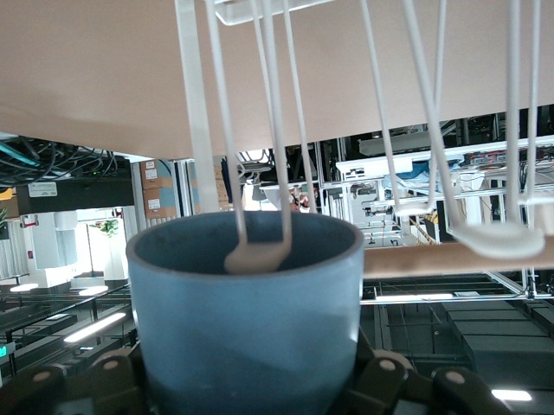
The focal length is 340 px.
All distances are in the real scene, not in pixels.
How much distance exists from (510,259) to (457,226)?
0.061 ft

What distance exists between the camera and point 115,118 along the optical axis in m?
0.468

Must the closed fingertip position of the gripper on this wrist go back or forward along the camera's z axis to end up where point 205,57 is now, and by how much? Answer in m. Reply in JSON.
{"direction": "forward", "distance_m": 0.147}

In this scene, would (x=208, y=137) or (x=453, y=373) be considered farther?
(x=208, y=137)

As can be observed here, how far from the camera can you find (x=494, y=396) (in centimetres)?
9.6

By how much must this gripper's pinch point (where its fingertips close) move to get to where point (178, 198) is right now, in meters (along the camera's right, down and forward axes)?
(-0.259, -0.096, 0.730)

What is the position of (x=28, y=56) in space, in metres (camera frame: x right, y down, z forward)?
(-0.204, -0.126, 0.271)

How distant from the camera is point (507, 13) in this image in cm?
28.7

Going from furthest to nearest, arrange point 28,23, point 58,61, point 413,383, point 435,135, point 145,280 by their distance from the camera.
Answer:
1. point 58,61
2. point 28,23
3. point 435,135
4. point 413,383
5. point 145,280

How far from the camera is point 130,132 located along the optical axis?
1.815 feet

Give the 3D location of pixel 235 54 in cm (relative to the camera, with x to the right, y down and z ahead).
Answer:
(-4.1, -14.6, 30.9)

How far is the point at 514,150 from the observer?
0.909ft

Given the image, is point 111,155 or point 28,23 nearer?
point 28,23

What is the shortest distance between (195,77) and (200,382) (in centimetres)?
14.9

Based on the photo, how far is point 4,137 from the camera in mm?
493

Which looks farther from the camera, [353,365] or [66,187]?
[66,187]

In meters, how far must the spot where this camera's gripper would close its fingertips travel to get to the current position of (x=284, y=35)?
0.243

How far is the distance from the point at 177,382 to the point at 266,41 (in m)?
0.205

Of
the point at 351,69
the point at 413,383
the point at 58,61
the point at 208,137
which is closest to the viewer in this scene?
the point at 413,383

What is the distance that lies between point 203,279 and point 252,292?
0.038 feet

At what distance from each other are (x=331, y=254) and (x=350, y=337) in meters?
0.035

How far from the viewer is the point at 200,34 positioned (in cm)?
26.7

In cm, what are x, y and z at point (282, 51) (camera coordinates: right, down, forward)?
(0.3, -15.1, 31.5)

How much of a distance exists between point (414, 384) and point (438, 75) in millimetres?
409

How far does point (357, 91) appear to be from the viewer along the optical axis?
0.465 m

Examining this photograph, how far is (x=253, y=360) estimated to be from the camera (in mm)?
80

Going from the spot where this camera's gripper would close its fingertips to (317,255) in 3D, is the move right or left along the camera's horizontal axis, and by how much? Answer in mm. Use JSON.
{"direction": "right", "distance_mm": 25}
